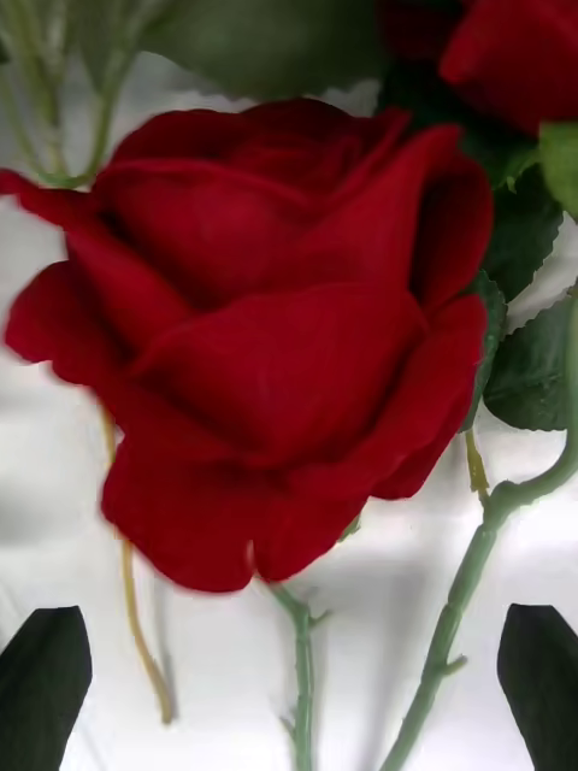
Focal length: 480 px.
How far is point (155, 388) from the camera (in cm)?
7.5
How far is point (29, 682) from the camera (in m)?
0.08
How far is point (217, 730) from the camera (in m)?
0.19
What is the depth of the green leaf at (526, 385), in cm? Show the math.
Actual size ≈ 2.6 cm
Edge pixels: (524, 428), (529, 322)
Size in the image = √((529 − 524)² + (428 − 322)²) = 106 px
Distance from the camera = focal length × actual size ÷ size in the image = 480 × 2.6 ÷ 106 = 11.8 cm
